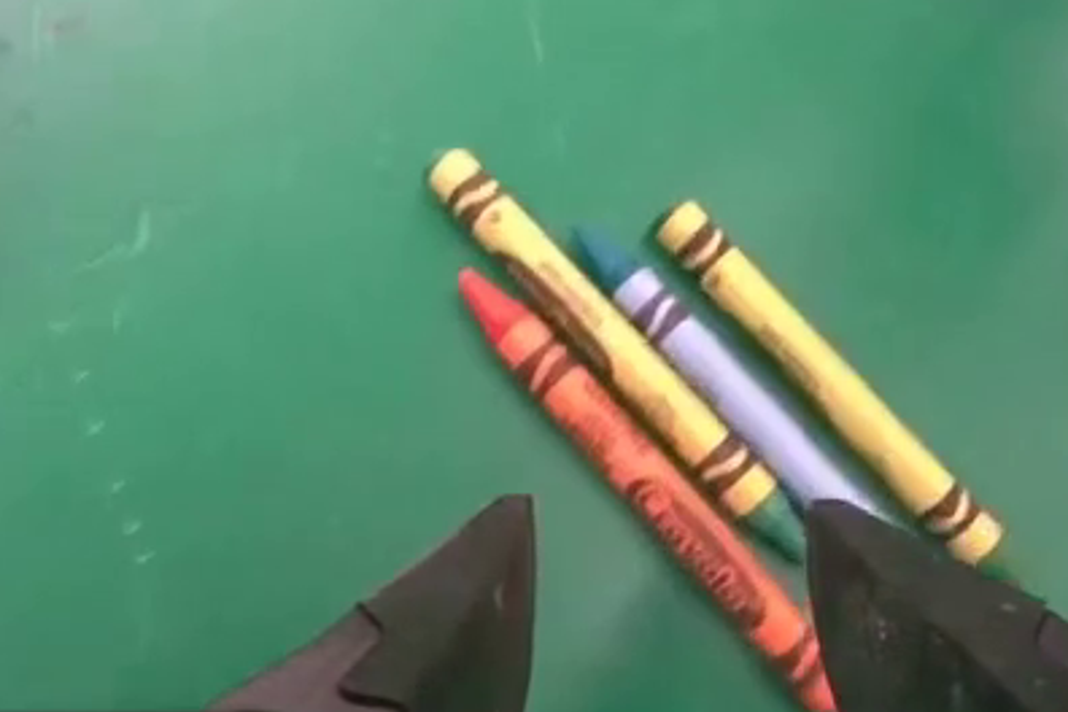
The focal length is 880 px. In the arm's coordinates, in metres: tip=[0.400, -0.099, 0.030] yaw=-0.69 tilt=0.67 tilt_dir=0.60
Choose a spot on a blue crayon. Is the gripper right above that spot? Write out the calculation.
Blue crayon: at (680, 335)
Going straight down, the gripper lands at: (617, 558)
Offset right in the image: about 0.009 m
Offset up in the image: about 0.036 m
Image right, in the arm's axes = (cos(yaw), sin(yaw)) = (cos(-0.69), sin(-0.69)) = (0.771, -0.637)
Image up, in the arm's axes = (-sin(yaw), cos(yaw)) = (0.637, 0.771)
Move = offset right * image right + offset up * image up = 0.009 * (0.771, -0.637) + 0.036 * (0.637, 0.771) = (0.030, 0.022) m
Target = tip + move = (0.400, -0.099) + (0.030, 0.022) = (0.430, -0.077) m
Distance to move = sqrt(0.030^2 + 0.022^2) = 0.037 m
Lined up (within 0.02 m)? 0.037 >= 0.02, so no
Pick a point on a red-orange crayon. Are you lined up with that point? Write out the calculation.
Red-orange crayon: at (699, 538)
Going straight down, the gripper lands at: (617, 558)
Offset right in the image: about 0.011 m
Offset up in the image: about 0.003 m
Image right, in the arm's axes = (cos(yaw), sin(yaw)) = (cos(-0.69), sin(-0.69)) = (0.771, -0.637)
Image up, in the arm's axes = (-sin(yaw), cos(yaw)) = (0.637, 0.771)
Move = offset right * image right + offset up * image up = 0.011 * (0.771, -0.637) + 0.003 * (0.637, 0.771) = (0.010, -0.005) m
Target = tip + move = (0.400, -0.099) + (0.010, -0.005) = (0.410, -0.104) m
Distance to move = sqrt(0.010^2 + (-0.005)^2) = 0.011 m
Lined up (within 0.02 m)? 0.011 < 0.02, so yes
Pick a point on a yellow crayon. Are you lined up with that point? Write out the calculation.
Yellow crayon: at (931, 494)
Going straight down, the gripper lands at: (617, 558)
Offset right in the image: about 0.051 m
Offset up in the image: about 0.010 m
Image right, in the arm's axes = (cos(yaw), sin(yaw)) = (cos(-0.69), sin(-0.69)) = (0.771, -0.637)
Image up, in the arm's axes = (-sin(yaw), cos(yaw)) = (0.637, 0.771)
Move = offset right * image right + offset up * image up = 0.051 * (0.771, -0.637) + 0.010 * (0.637, 0.771) = (0.046, -0.025) m
Target = tip + move = (0.400, -0.099) + (0.046, -0.025) = (0.446, -0.124) m
Distance to move = sqrt(0.046^2 + (-0.025)^2) = 0.052 m
Lined up (within 0.02 m)? 0.052 >= 0.02, so no
